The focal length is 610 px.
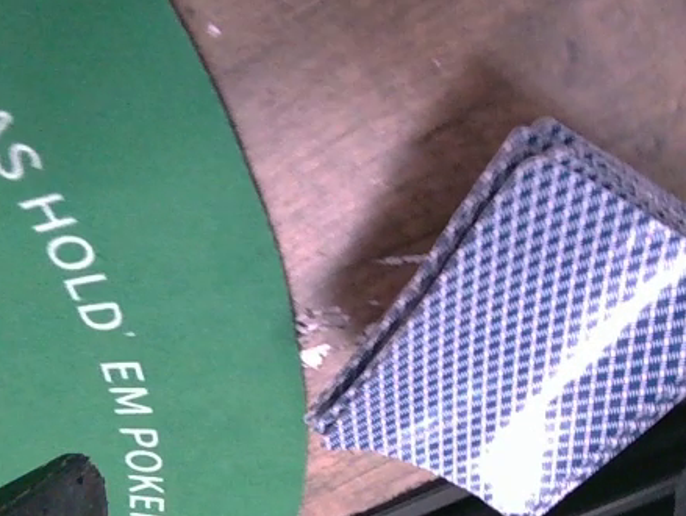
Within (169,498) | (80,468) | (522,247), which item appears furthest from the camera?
(169,498)

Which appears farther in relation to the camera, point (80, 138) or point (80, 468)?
point (80, 138)

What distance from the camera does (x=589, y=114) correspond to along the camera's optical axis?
13.3cm

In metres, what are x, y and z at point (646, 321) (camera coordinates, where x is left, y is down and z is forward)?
(-0.064, 0.013, 0.123)

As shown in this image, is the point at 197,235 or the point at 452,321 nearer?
the point at 452,321

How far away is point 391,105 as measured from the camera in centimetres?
13.3

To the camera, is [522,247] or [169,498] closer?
[522,247]

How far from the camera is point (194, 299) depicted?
0.16 m

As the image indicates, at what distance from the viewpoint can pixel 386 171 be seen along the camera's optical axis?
141mm

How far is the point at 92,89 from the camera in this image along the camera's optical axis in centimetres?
13.1

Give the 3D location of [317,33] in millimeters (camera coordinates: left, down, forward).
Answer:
(5, -46, 127)

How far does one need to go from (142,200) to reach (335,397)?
0.06 metres

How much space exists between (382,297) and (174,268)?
52 millimetres

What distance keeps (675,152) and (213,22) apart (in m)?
0.11

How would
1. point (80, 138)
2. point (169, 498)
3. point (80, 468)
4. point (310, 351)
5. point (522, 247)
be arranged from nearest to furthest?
point (80, 468) → point (522, 247) → point (80, 138) → point (310, 351) → point (169, 498)

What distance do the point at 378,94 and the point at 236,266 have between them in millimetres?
54

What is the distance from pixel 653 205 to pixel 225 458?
0.447ft

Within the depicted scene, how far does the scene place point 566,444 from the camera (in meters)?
0.14

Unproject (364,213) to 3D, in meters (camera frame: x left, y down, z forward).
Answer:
(-0.005, -0.011, 0.146)

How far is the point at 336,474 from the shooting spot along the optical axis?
0.19 m

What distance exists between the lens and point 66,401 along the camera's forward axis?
0.17 metres

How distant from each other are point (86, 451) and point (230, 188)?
97 mm

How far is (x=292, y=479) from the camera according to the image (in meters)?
0.19
